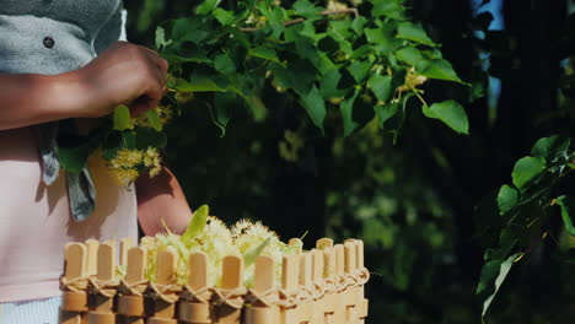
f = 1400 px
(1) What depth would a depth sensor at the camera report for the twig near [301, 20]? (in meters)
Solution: 1.74 m
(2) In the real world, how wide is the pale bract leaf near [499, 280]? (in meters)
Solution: 0.02 m
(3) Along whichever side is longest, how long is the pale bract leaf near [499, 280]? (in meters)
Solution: 0.08 m
